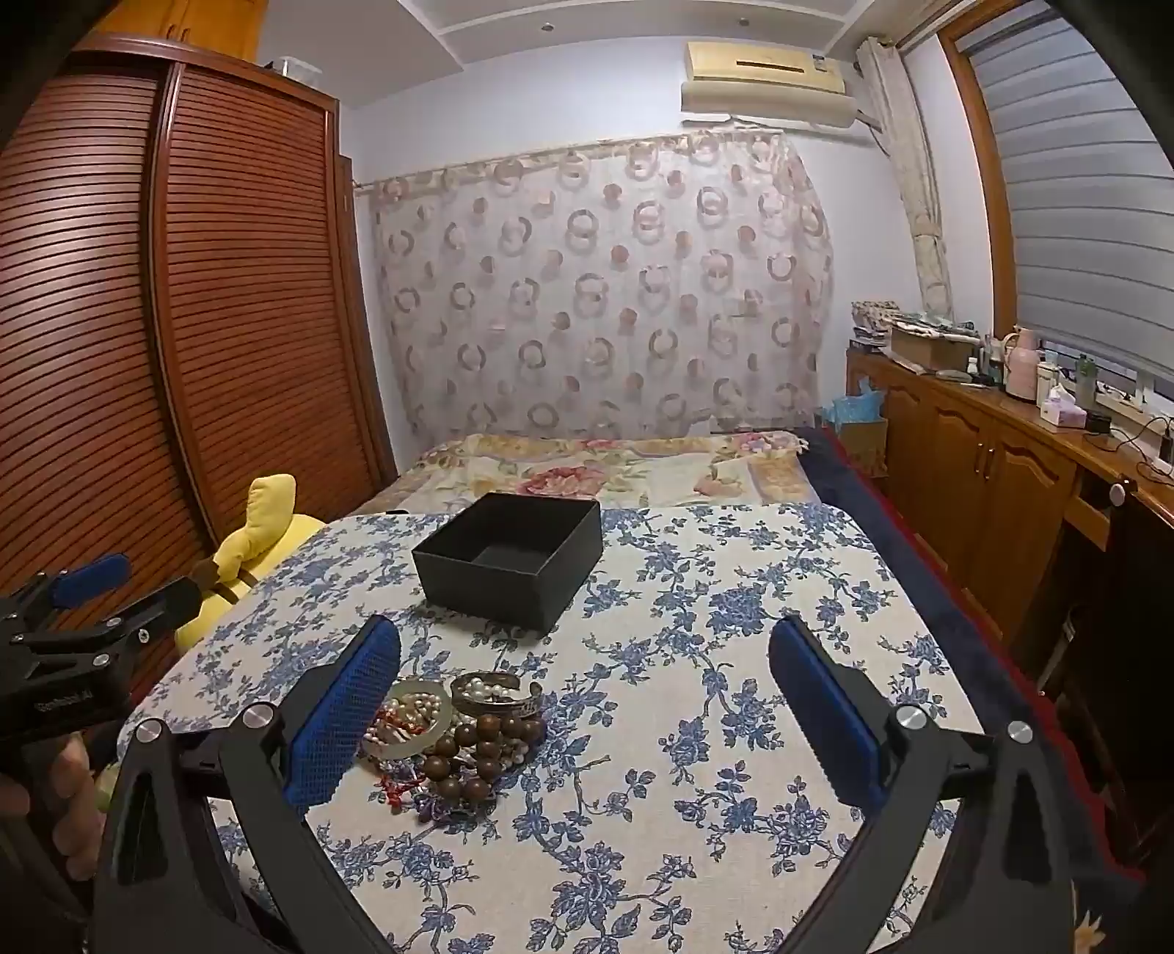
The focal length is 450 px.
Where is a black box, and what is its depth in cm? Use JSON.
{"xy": [483, 577], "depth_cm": 34.5}
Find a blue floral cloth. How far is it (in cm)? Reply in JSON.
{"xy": [674, 813], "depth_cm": 19.4}
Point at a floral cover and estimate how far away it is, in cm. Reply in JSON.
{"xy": [723, 468], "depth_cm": 130.0}
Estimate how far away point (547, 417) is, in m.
2.31
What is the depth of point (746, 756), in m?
0.22
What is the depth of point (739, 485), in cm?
119.1
